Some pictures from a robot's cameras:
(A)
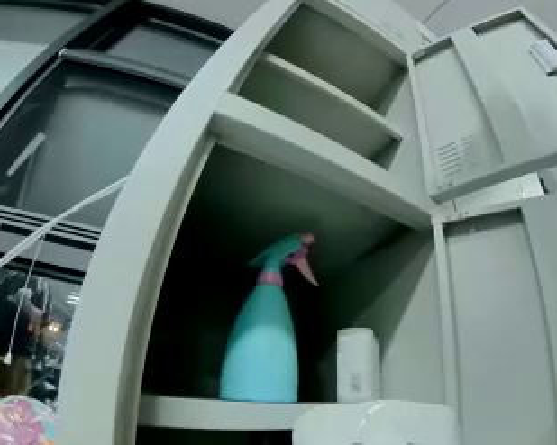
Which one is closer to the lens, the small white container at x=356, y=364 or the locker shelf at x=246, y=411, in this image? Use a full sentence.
Between the small white container at x=356, y=364 and the locker shelf at x=246, y=411, the lens is nearest to the locker shelf.
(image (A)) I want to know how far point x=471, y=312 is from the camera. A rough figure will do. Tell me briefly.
Point x=471, y=312 sits 21 centimeters from the camera.
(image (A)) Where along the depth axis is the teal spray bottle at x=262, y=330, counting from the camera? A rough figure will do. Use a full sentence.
The camera's distance to the teal spray bottle at x=262, y=330 comes out to 26 centimeters.
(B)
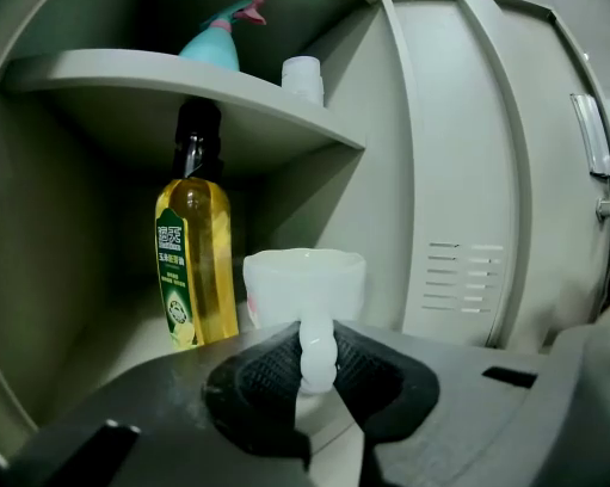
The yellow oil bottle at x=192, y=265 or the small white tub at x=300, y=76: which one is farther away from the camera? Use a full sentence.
Seen from the camera, of the yellow oil bottle at x=192, y=265 and the small white tub at x=300, y=76 the further one is the small white tub.
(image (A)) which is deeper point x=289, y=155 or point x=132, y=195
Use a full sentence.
Comparing how far point x=289, y=155 and point x=132, y=195 are from the camera, the farther is point x=289, y=155.
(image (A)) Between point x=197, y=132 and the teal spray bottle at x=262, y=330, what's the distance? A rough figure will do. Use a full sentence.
The straight-line distance between point x=197, y=132 and the teal spray bottle at x=262, y=330 is 18 centimeters.
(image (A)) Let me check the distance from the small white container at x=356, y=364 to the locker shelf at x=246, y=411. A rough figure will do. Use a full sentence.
The straight-line distance between the small white container at x=356, y=364 and the locker shelf at x=246, y=411 is 13 centimeters.
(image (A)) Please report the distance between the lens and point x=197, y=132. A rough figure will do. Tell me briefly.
The distance from the camera to point x=197, y=132 is 22 centimeters.
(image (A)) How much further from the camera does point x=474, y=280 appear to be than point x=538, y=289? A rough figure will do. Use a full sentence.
How much farther point x=474, y=280 is than point x=538, y=289 from the camera: 6 centimeters.
